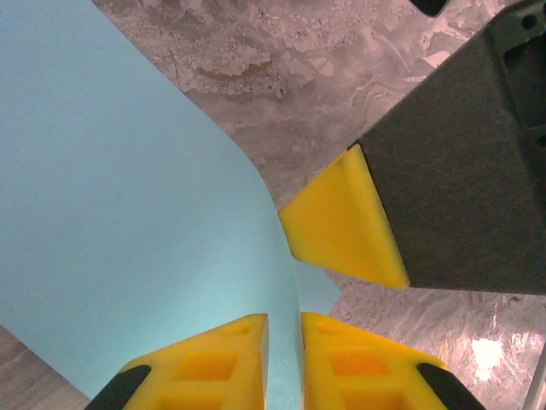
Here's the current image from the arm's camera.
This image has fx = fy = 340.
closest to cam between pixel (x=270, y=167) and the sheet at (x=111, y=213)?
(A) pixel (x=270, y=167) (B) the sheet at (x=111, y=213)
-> (B) the sheet at (x=111, y=213)
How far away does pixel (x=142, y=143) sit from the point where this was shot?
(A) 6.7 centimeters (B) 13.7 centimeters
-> (B) 13.7 centimeters
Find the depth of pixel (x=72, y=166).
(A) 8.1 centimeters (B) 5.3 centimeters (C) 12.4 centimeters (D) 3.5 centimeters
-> (C) 12.4 centimeters
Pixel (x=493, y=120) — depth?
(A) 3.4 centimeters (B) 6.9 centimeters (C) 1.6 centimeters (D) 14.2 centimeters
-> (B) 6.9 centimeters
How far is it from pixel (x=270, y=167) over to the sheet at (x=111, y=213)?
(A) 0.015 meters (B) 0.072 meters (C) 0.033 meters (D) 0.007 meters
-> (B) 0.072 meters
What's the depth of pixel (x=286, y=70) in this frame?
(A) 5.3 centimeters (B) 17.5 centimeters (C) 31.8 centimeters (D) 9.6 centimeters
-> (B) 17.5 centimeters
